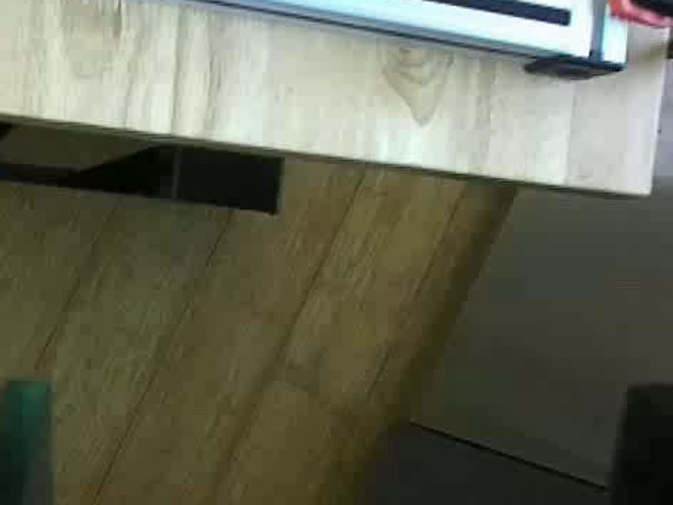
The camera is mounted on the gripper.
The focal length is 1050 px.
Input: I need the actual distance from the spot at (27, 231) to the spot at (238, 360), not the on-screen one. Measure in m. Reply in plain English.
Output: The distance from the spot at (27, 231) to the spot at (238, 360) is 0.32 m.
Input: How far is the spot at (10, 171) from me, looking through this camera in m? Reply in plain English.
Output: The spot at (10, 171) sits 1.20 m from the camera.
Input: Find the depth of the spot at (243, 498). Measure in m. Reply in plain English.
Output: The camera sees the spot at (243, 498) at a depth of 1.35 m.
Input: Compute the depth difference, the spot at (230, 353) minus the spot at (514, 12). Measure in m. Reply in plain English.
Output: The depth of the spot at (230, 353) minus the depth of the spot at (514, 12) comes out to 0.80 m.
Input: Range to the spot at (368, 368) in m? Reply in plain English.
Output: The picture puts the spot at (368, 368) at a depth of 1.42 m.
